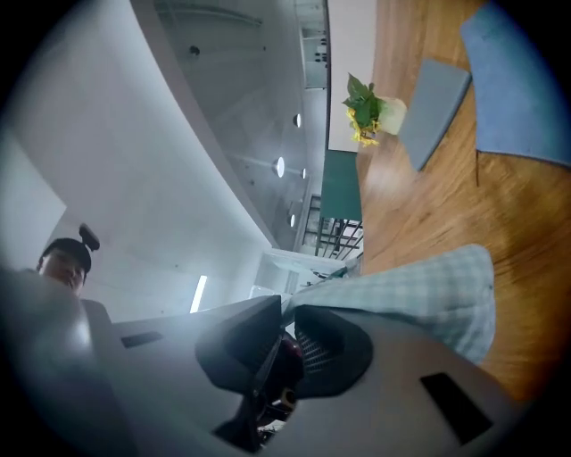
Between the spot at pixel (226,186) and the spot at pixel (334,157), the one more in the foreground is the spot at pixel (334,157).
In this image, the depth of the spot at pixel (333,214) is roughly 1.32 meters.
Between the spot at pixel (281,166) and the spot at pixel (185,311), the object deeper in the scene is the spot at pixel (281,166).
